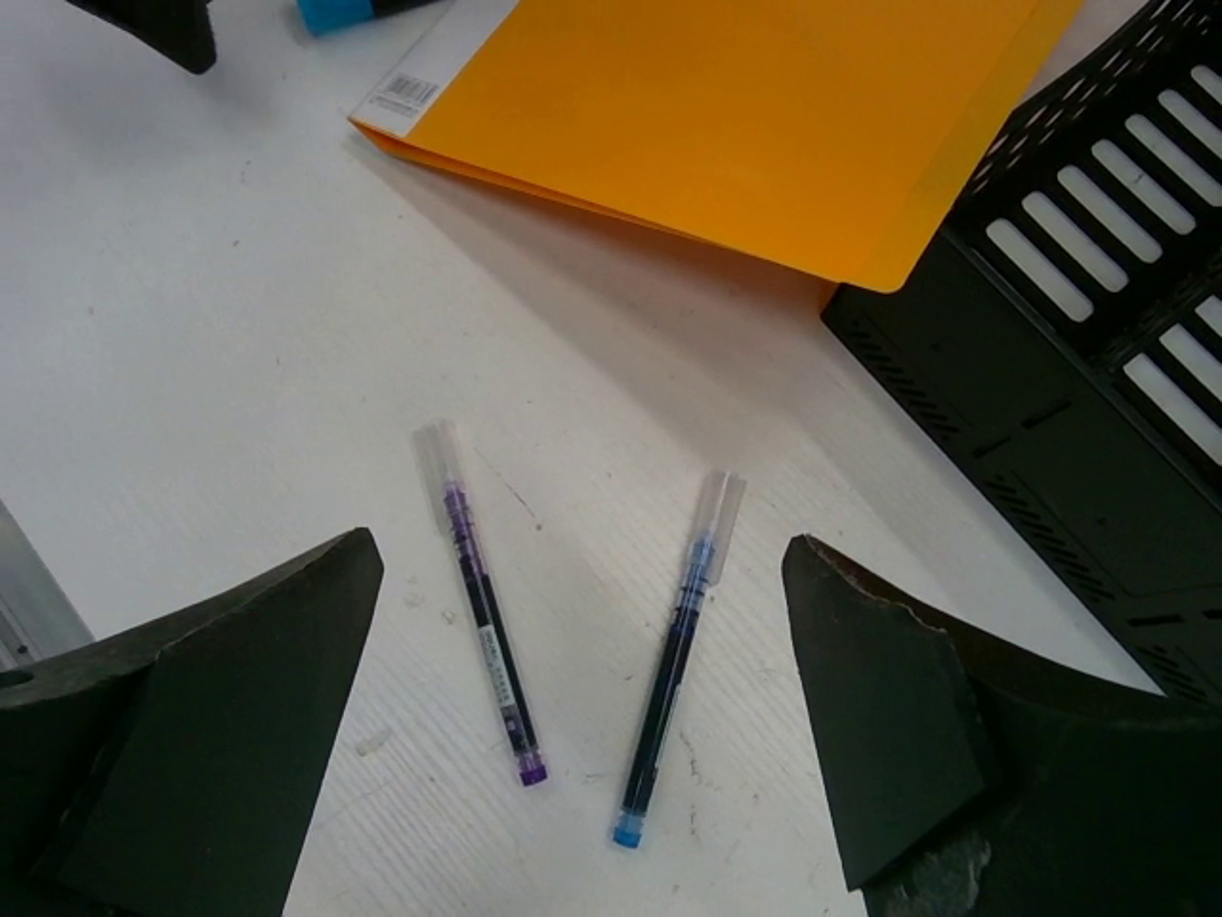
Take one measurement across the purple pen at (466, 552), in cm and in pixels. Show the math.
Physical span ≈ 14.2 cm
Edge pixels: (432, 425), (529, 784)
Span in pixels = sqrt((529 - 432)^2 + (784 - 425)^2) = 372 px
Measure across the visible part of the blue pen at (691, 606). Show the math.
Physical span ≈ 14.2 cm
Edge pixels: (627, 847), (727, 474)
Span in pixels = sqrt((727 - 627)^2 + (847 - 474)^2) = 386 px
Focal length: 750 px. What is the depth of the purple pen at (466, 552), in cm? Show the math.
Distance from the camera = focal length * physical span / span in pixels = 750 * 14.2 / 372 = 28.6 cm
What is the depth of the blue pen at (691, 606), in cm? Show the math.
Distance from the camera = focal length * physical span / span in pixels = 750 * 14.2 / 386 = 27.6 cm
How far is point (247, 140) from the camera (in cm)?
33.9
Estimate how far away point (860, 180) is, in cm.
24.1
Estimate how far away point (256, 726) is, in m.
0.10
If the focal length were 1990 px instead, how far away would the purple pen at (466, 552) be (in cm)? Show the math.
Distance from the camera = focal length * physical span / span in pixels = 1990 * 14.2 / 372 = 76.0 cm
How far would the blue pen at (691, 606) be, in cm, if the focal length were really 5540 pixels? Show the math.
Distance from the camera = focal length * physical span / span in pixels = 5540 * 14.2 / 386 = 203.8 cm
